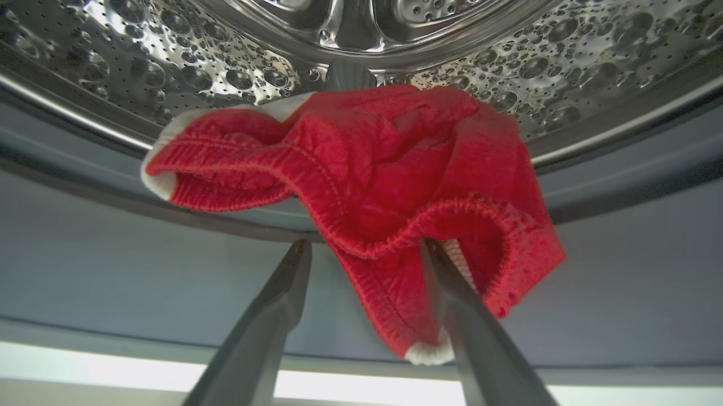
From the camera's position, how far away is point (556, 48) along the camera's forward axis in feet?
0.833

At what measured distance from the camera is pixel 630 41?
0.208m

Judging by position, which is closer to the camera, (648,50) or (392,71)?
(648,50)

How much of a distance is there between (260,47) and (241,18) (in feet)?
0.127

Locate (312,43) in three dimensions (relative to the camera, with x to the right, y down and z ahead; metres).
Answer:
(-0.061, -0.215, 0.339)

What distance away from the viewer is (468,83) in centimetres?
30.6

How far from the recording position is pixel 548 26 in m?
0.260

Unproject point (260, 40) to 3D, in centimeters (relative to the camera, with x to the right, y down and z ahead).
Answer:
(-12.0, -20.7, 31.9)

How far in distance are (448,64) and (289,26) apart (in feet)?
0.651

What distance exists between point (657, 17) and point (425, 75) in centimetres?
20.7

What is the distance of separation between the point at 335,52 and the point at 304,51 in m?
0.039

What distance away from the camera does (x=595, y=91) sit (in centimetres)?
23.0

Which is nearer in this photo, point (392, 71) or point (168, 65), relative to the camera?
point (168, 65)

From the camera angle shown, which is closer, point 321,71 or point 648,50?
point 648,50

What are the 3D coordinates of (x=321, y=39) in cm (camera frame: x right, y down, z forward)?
(-5.0, -22.0, 33.8)

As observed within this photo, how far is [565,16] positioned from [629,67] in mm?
85

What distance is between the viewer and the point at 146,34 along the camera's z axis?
0.765 ft

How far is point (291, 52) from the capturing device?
333 mm

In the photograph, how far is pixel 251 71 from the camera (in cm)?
30.2

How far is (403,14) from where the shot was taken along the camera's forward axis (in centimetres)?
31.6

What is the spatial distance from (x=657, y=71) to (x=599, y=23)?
67 millimetres
